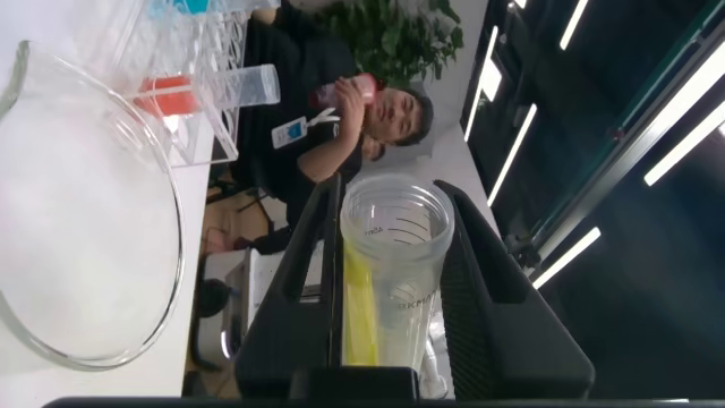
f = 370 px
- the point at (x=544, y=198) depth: 4.712 m.
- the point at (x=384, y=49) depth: 2.688 m.
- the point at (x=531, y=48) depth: 4.742 m.
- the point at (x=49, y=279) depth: 0.198 m.
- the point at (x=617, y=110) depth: 3.531 m.
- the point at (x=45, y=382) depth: 0.187 m.
